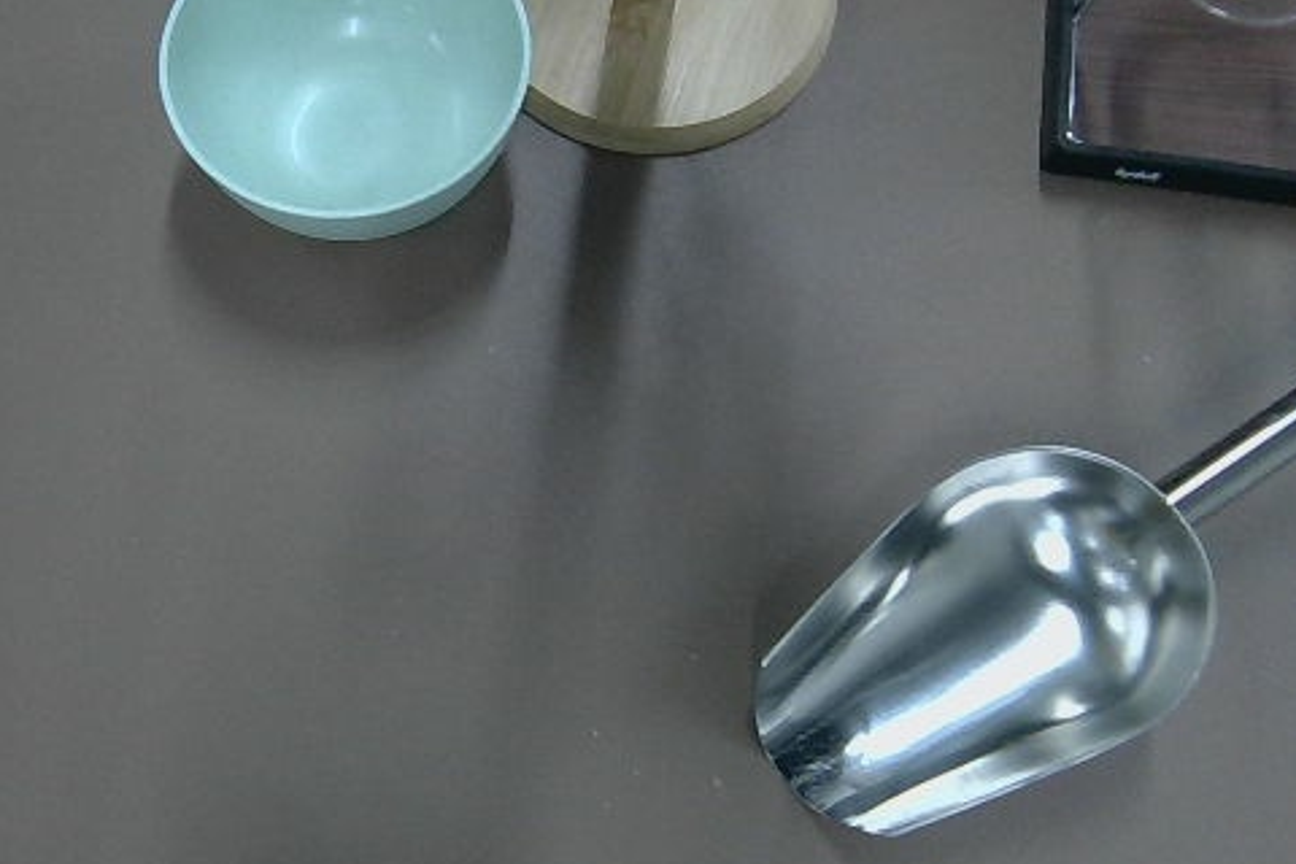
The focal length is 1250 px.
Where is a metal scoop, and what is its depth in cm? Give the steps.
Position in the image: (1027, 619)
Opposite edges: (1003, 454), (1122, 741)
Span in the image = √((1122 - 1003)² + (741 - 454)²) = 311 px
Actual span ≈ 9.6 cm
Distance from the camera = focal length · actual span / span in the image = 1250 · 9.6 / 311 = 38.6 cm
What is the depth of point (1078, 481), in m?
0.41
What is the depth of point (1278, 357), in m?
0.46
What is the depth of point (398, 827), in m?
0.42
